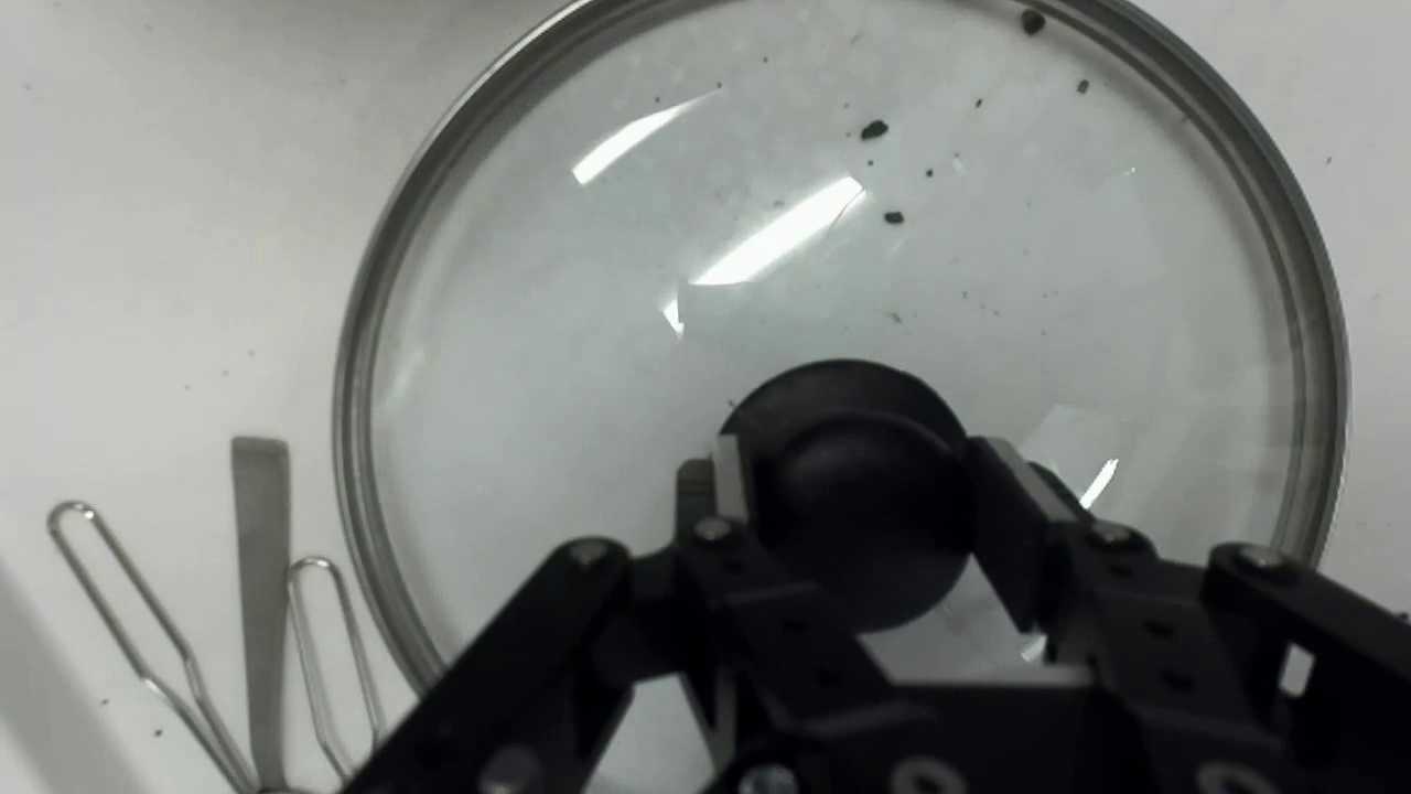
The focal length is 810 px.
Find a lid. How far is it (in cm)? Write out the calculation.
Pixel: (957, 191)
Edge pixels: (339, 368), (1313, 225)
Span in pixels = sqrt((1313 - 339)**2 + (368 - 225)**2) = 984 px
Physical span ~ 25.1 cm
Depth = focal length * physical span / span in pixels = 810 * 25.1 / 984 = 20.7 cm
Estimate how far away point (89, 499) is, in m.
0.238
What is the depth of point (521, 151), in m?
0.212
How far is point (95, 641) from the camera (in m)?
0.248
